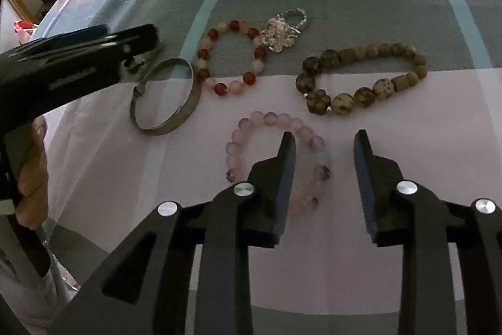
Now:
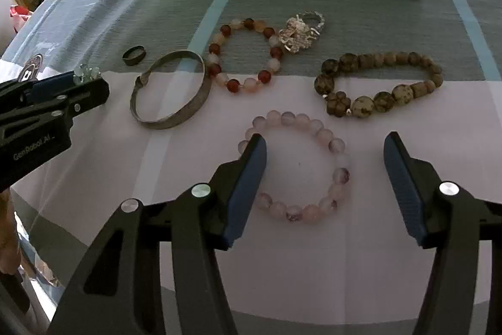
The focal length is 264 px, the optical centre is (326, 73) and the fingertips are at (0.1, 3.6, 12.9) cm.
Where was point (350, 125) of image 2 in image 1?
[331, 122]
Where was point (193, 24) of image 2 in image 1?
[183, 30]
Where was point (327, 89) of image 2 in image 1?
[308, 88]
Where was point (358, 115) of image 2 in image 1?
[338, 112]
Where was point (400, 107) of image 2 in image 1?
[381, 102]
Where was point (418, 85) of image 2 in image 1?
[399, 79]
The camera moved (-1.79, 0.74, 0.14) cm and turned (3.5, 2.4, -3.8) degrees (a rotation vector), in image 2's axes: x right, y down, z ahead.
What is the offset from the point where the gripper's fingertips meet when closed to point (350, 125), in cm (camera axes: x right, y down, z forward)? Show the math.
Match in image 1: (331, 122)
Lens distortion: small
Corrected for the turn = (331, 122) rotated by (-3.5, -2.4, 3.8) degrees = (316, 139)
Disparity in x = 316 - 350 = -34 px
Pixels from centre = 316 - 326 = -10 px
Depth = (focal length · move right - pixels from centre · move ahead) / disparity = (264 · (-1.79) - (-10) · 0.14) / (-34) = (-472.56 - (-1.4)) / (-34) = -471.16 / (-34) = 13.9 cm
Right of the camera = (x - centre x) · depth / focal length = (350 - 326) · 13.9 / 264 = 1.3 cm
Down from the camera = (y - centre y) · depth / focal length = (125 - 73) · 13.9 / 264 = 2.7 cm
Offset = (right, down, depth) - fingertips = (1.3, 2.7, 13.9) - (0.1, 3.6, 12.9) = (1.2, -0.9, 1.0) cm
Between the fingers? maybe
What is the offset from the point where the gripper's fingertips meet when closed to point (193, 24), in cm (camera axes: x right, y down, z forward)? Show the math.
Match in image 1: (183, 30)
Lens distortion: too large to triangulate
Depth ≈ 19.0 cm
Right of the camera ≈ -10.7 cm
Down from the camera ≈ -3.9 cm
Offset = (right, down, depth) - fingertips = (-10.7, -3.9, 19.0) - (0.1, 3.6, 12.9) = (-10.8, -7.5, 6.1) cm
Between the fingers? no
